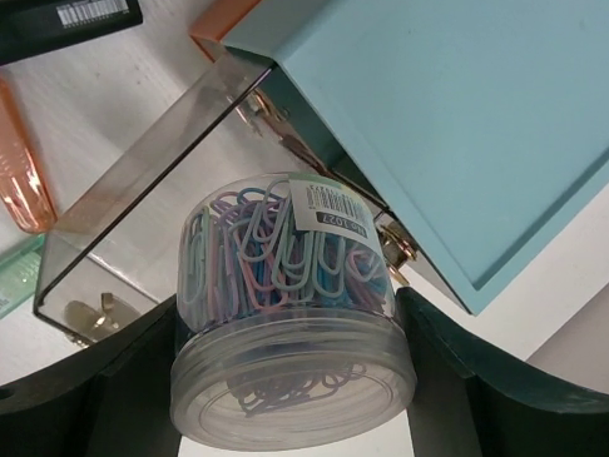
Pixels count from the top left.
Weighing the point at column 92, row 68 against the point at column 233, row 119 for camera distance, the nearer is the point at column 92, row 68.
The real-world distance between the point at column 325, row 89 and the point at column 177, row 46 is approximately 14.8 cm.
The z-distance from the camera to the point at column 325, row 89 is 16.4 cm.
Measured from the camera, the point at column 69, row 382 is 8.1 cm away.
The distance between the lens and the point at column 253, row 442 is 12.4 cm.
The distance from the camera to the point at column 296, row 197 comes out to 12.3 cm.
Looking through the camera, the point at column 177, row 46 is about 27.7 cm away.
